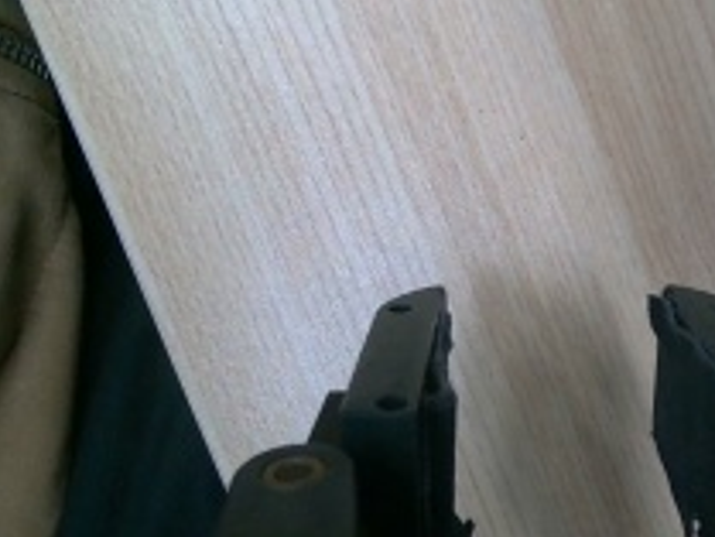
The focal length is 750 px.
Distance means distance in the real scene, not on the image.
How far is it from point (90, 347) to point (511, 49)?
14.4 centimetres

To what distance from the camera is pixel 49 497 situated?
0.212 meters

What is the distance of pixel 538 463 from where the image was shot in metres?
0.122

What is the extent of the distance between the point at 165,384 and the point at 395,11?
0.123 m

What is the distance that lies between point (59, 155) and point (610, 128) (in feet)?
0.478

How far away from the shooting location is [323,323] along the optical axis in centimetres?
13.1

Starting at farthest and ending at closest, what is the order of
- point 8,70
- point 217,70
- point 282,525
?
1. point 8,70
2. point 217,70
3. point 282,525

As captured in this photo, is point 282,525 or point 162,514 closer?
point 282,525

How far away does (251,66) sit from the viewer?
0.132 metres

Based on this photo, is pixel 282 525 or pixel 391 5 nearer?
pixel 282 525

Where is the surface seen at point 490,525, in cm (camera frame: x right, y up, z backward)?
(2.3, -4.4, -12.5)

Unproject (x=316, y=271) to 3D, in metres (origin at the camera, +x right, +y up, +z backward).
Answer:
(-0.006, -0.001, -0.131)

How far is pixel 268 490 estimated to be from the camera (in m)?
0.066

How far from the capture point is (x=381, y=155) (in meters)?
0.127

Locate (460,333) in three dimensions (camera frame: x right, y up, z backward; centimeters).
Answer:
(1.8, -1.1, -12.5)

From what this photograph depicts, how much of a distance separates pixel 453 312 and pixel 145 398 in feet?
0.372

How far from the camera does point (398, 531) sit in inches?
2.80

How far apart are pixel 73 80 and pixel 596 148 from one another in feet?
0.300

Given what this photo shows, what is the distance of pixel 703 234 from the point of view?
11.3cm

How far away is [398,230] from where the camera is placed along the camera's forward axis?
12.7 cm

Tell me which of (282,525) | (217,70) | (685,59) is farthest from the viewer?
(217,70)

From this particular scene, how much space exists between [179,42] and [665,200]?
0.086 meters

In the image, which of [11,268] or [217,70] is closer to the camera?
[217,70]
